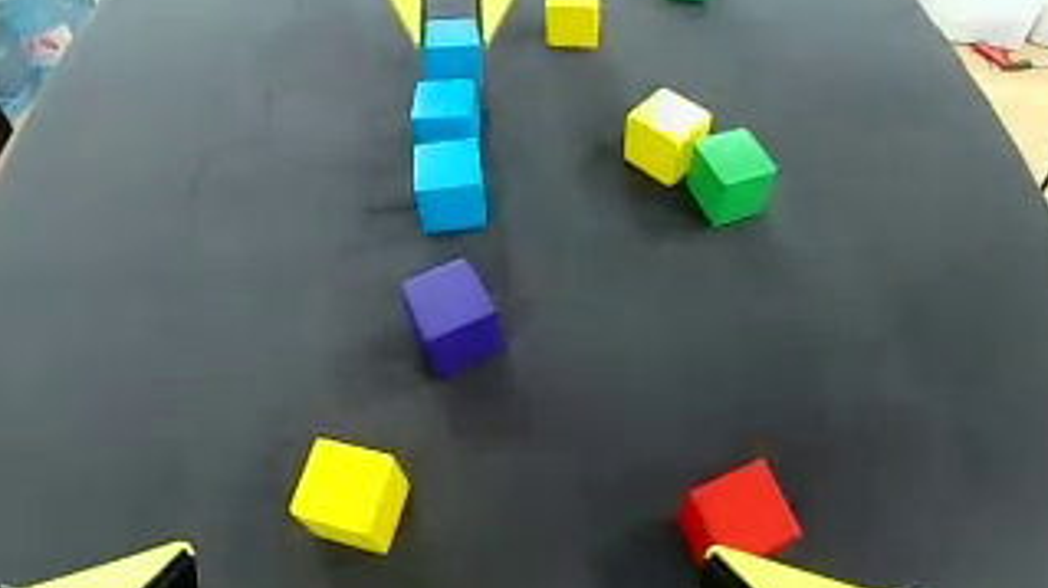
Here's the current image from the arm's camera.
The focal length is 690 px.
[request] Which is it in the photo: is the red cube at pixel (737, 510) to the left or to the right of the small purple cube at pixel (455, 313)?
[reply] right
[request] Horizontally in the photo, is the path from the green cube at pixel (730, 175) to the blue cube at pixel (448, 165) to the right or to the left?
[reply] left
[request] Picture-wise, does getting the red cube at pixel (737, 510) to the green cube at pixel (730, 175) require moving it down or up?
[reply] up
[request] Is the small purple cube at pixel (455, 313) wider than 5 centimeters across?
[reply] no
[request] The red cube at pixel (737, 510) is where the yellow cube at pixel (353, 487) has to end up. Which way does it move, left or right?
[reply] right
